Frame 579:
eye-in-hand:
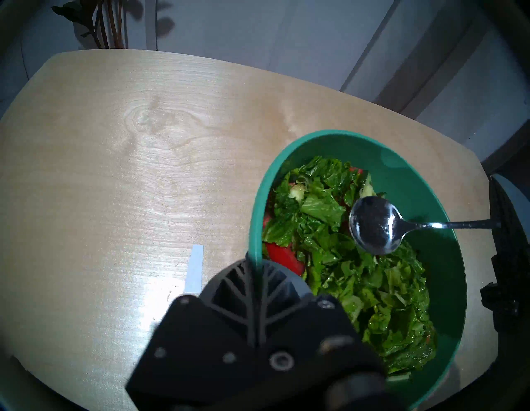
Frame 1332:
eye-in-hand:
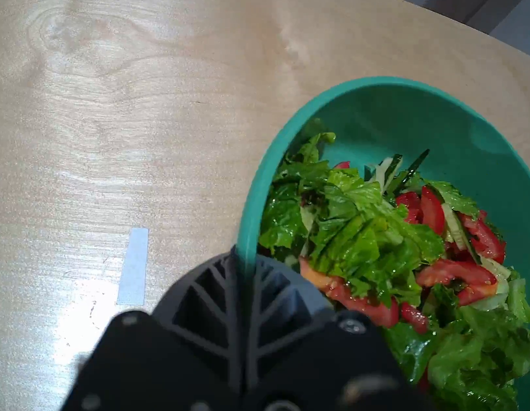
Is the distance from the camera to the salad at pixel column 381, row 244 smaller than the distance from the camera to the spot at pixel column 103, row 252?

yes

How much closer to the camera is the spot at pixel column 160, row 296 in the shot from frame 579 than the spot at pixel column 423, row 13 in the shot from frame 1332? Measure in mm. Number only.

237

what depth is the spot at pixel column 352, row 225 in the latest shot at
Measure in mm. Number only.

145

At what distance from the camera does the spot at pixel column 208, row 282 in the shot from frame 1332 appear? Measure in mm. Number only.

103

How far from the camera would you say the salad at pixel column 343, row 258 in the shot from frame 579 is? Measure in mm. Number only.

158

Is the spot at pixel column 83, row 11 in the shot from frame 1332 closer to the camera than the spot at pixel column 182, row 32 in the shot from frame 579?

yes

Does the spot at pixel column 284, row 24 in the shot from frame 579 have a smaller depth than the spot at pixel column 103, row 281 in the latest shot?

no

